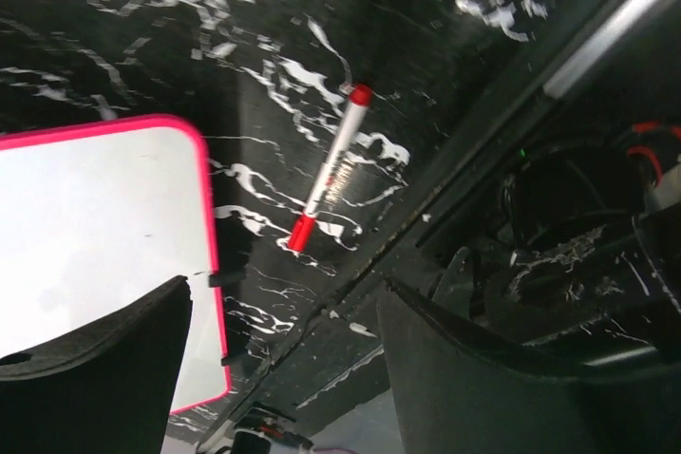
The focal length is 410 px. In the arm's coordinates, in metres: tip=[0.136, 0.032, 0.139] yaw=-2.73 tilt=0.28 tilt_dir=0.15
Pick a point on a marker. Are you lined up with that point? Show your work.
Marker: pixel (362, 94)
Where the gripper would land: (330, 106)
Gap right in the picture ≈ 0.017 m
Gap up in the picture ≈ 0.014 m
Picture right, in the arm's axes = (cos(yaw), sin(yaw)) = (cos(-2.73), sin(-2.73)) = (-0.916, -0.400)
Picture up, in the arm's axes = (-sin(yaw), cos(yaw)) = (0.400, -0.916)
Move = gap right × picture right + gap up × picture up = 0.017 × (-0.916, -0.400) + 0.014 × (0.400, -0.916) = (-0.010, -0.020) m
New position = tip + move = (0.136, 0.032) + (-0.010, -0.020) = (0.126, 0.012) m
Length of the move = √((-0.010)² + (-0.020)²) = 0.022 m
Lined up (within 0.02 m)? 0.022 ≥ 0.02, so no
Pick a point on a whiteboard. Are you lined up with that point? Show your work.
Whiteboard: pixel (46, 222)
Where the gripper would land: (330, 106)
Gap right in the picture ≈ -0.148 m
Gap up in the picture ≈ -0.050 m
Picture right, in the arm's axes = (cos(yaw), sin(yaw)) = (cos(-2.73), sin(-2.73)) = (-0.916, -0.400)
Picture up, in the arm's axes = (-sin(yaw), cos(yaw)) = (0.400, -0.916)
Move = gap right × picture right + gap up × picture up = -0.148 × (-0.916, -0.400) + (-0.050) × (0.400, -0.916) = (0.116, 0.105) m
New position = tip + move = (0.136, 0.032) + (0.116, 0.105) = (0.252, 0.137) m
Length of the move = √(0.116² + 0.105²) = 0.156 m
Lined up (within 0.02 m)? 0.156 ≥ 0.02, so no
